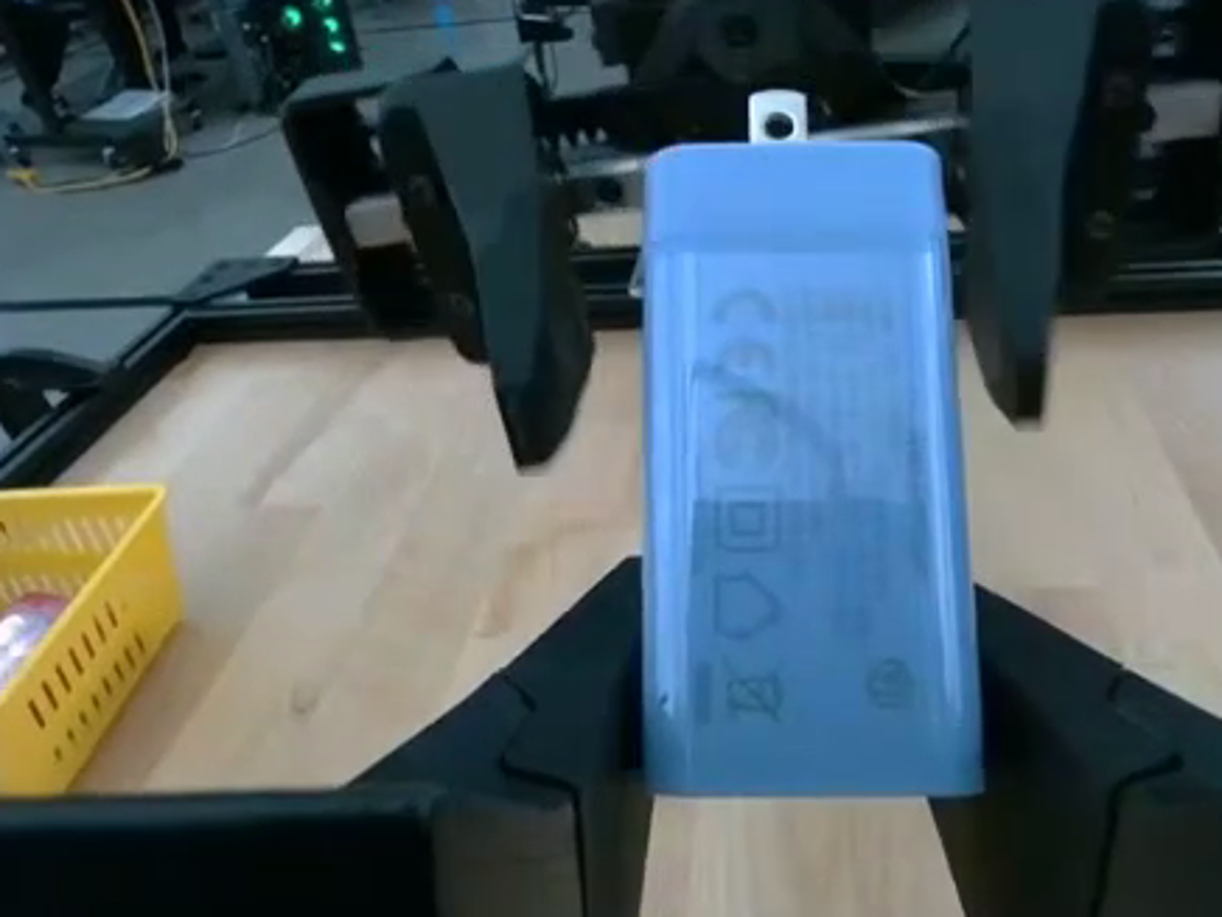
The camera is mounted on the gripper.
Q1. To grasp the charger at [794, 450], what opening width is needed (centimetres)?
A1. 2.5 cm

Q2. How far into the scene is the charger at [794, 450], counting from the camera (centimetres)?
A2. 7.0 cm

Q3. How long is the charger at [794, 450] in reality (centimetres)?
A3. 5.1 cm

